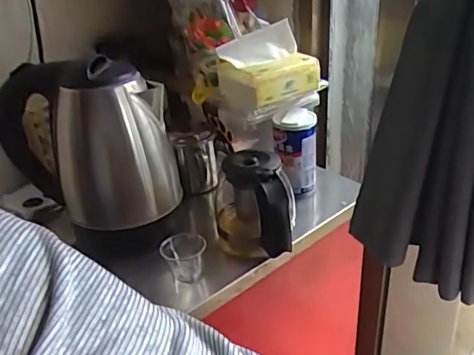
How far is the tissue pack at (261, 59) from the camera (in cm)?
72.9
